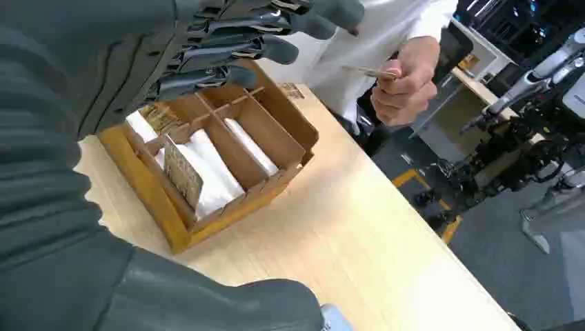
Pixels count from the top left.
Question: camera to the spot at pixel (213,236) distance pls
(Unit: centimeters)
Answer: 35.0

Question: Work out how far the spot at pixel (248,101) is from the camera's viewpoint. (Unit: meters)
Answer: 0.349

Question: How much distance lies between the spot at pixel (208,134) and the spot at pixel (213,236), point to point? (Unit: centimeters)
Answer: 12.0

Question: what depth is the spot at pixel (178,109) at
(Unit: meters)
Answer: 0.360

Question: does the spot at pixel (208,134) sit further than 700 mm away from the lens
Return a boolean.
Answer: False

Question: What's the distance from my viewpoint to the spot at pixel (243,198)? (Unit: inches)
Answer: 11.8

